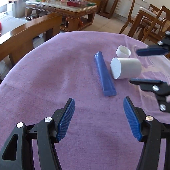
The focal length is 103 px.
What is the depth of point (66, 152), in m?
0.094
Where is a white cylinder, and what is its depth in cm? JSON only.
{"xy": [125, 68], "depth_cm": 17.7}
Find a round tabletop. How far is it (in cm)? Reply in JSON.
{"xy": [38, 82], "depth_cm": 14.0}
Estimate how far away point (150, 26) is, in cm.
129.7
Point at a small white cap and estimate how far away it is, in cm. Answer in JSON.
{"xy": [123, 51], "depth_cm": 24.6}
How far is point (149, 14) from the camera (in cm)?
132.6
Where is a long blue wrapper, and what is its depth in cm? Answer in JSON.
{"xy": [104, 74], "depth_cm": 18.4}
